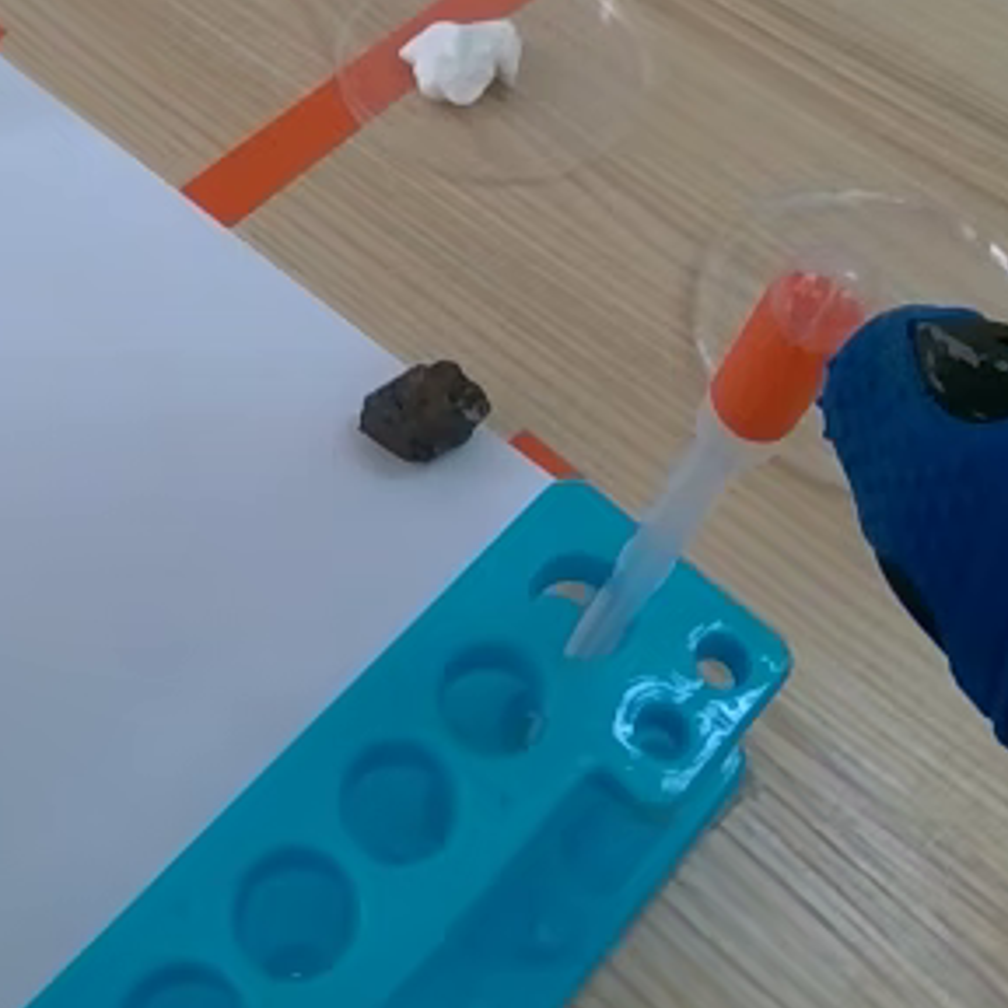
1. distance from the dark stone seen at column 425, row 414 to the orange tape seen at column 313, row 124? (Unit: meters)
0.113 m
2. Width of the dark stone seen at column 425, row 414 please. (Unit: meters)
I'd estimate 0.025 m.
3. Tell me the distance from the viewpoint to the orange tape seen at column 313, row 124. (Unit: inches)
About 15.3 in from the camera.
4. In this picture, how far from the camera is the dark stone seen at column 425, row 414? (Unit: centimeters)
It's 31.3 cm away.
